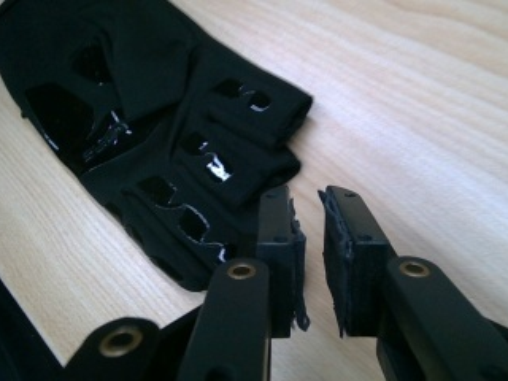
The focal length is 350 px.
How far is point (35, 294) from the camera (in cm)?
15.6
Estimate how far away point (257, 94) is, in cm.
15.3
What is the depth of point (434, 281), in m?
0.065
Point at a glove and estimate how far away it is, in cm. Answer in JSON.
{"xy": [169, 123], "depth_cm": 15.7}
